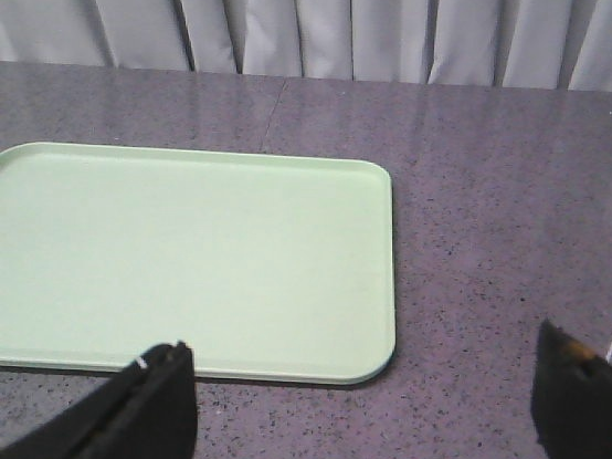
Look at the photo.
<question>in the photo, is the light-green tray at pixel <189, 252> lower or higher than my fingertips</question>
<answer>The light-green tray at pixel <189, 252> is higher in the photo.</answer>
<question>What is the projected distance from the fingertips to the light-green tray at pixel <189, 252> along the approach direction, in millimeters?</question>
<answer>Around 301 mm to go.</answer>
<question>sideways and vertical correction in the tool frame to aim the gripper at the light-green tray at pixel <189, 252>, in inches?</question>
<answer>You'd move 5.2 in to the left and 3.9 in down.</answer>
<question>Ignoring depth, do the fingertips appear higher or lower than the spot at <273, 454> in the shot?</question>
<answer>In the shot, the fingertips appear higher than the spot at <273, 454>.</answer>
